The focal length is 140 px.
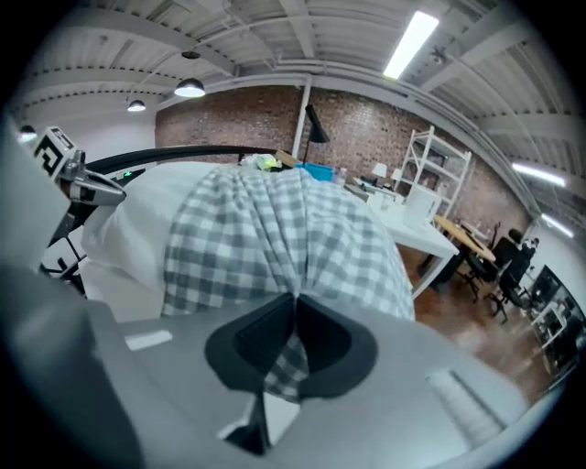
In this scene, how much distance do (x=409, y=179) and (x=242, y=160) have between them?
3020 millimetres

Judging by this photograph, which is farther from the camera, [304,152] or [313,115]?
[304,152]

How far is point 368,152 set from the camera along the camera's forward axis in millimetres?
2271

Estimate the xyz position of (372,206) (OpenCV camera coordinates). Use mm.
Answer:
(528, -144, 863)

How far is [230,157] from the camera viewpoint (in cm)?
309.7

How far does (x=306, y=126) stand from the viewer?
7.808ft

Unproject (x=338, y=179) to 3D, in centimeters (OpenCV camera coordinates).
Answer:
(34.0, -37.7, 101.1)

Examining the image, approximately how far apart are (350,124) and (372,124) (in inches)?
16.55

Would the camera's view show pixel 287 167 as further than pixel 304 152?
No

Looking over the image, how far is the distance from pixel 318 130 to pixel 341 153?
208.9cm

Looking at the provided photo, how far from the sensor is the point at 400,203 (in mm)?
1058

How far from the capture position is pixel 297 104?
7.294 ft

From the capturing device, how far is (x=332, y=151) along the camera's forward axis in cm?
246.0

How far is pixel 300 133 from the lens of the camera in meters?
2.355

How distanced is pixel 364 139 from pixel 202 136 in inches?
159.88

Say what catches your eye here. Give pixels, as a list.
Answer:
- pillowcase (274,246)

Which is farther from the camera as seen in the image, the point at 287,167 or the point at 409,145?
the point at 409,145

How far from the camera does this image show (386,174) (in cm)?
233.6
